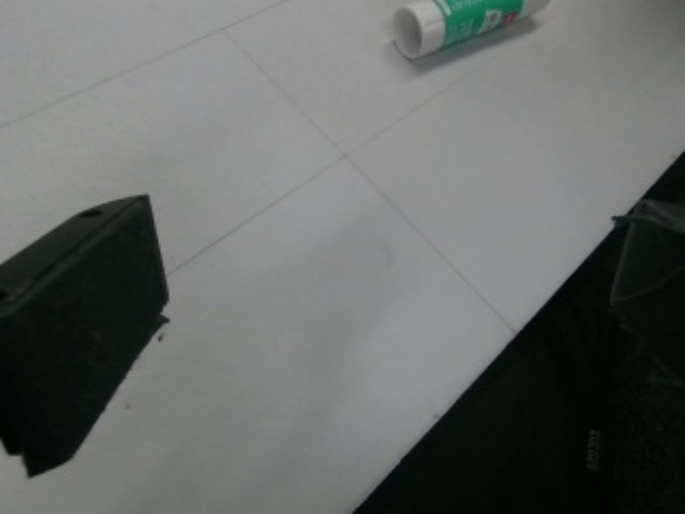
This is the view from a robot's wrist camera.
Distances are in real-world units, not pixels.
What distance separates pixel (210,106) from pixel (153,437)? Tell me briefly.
My estimate is 14.0 cm.
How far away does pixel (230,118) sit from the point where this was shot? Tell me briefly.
21.1 cm from the camera.
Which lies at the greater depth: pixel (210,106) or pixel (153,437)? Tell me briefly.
That would be pixel (210,106).
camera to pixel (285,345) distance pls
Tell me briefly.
17.4 cm from the camera.
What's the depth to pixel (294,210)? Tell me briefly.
That's 19.8 cm.
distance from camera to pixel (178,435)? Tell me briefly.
Its depth is about 15.7 cm.
